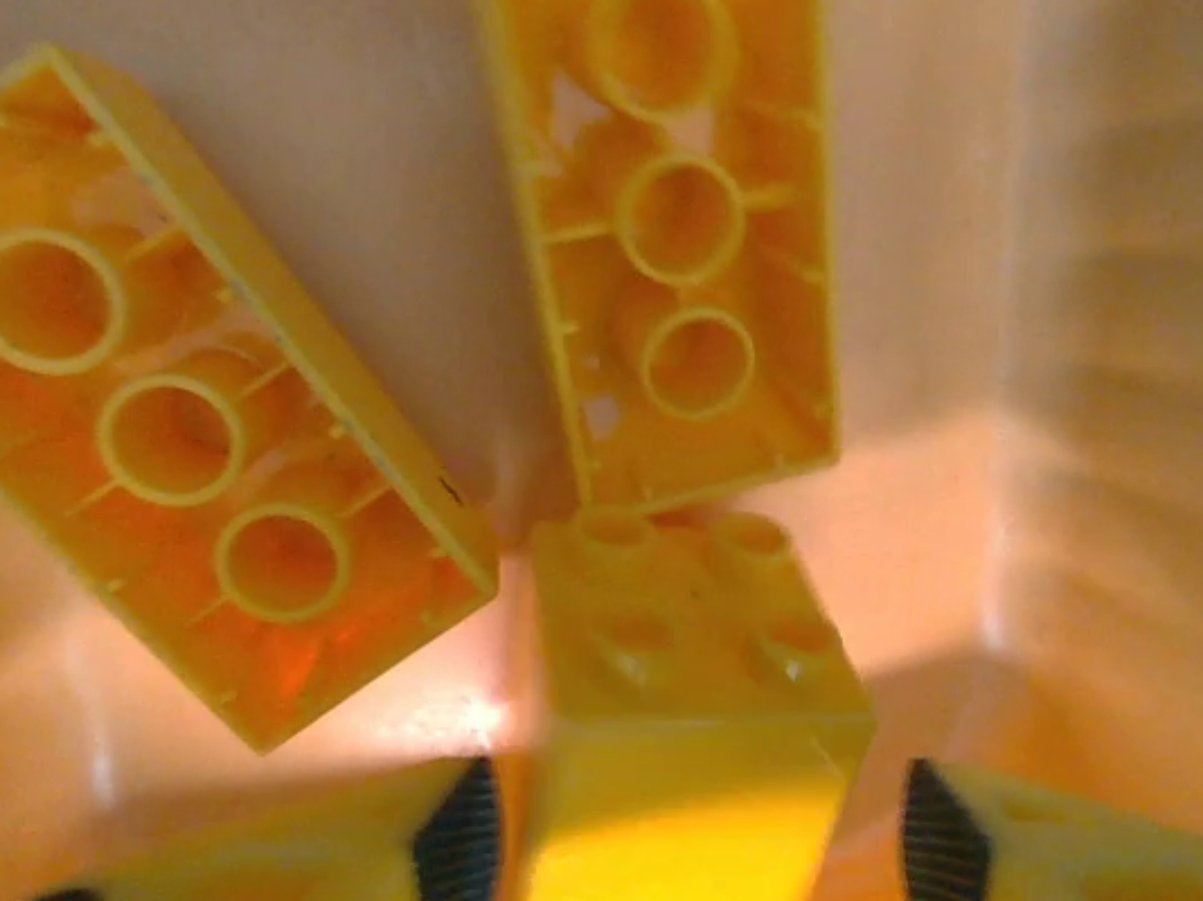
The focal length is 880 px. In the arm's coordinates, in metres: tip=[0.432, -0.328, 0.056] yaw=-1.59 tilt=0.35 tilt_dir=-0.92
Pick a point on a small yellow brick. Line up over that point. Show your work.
Small yellow brick: at (679, 733)
Spot straight below the gripper: (701, 805)
Gap right in the image ~ -0.003 m
Gap up in the image ~ 0.012 m
Image right, in the arm's axes = (cos(yaw), sin(yaw)) = (cos(-1.59), sin(-1.59)) = (-0.019, -1.000)
Image up, in the arm's axes = (-sin(yaw), cos(yaw)) = (1.000, -0.019)
Move = gap right * image right + gap up * image up = -0.003 * (-0.019, -1.000) + 0.012 * (1.000, -0.019) = (0.012, 0.003) m
Target = tip + move = (0.432, -0.328) + (0.012, 0.003) = (0.444, -0.325) m
Length of the move = sqrt(0.012**2 + 0.003**2) = 0.012 m
Already lined up (within 0.02 m)? 0.012 < 0.02, so yes
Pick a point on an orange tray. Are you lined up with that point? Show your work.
Orange tray: at (1186, 395)
Spot straight below the gripper: (701, 805)
Gap right in the image ~ 0.065 m
Gap up in the image ~ 0.040 m
Image right, in the arm's axes = (cos(yaw), sin(yaw)) = (cos(-1.59), sin(-1.59)) = (-0.019, -1.000)
Image up, in the arm's axes = (-sin(yaw), cos(yaw)) = (1.000, -0.019)
Move = gap right * image right + gap up * image up = 0.065 * (-0.019, -1.000) + 0.040 * (1.000, -0.019) = (0.039, -0.066) m
Target = tip + move = (0.432, -0.328) + (0.039, -0.066) = (0.471, -0.394) m
Length of the move = sqrt(0.039**2 + (-0.066)**2) = 0.077 m
Lined up (within 0.02 m)? 0.077 >= 0.02, so no
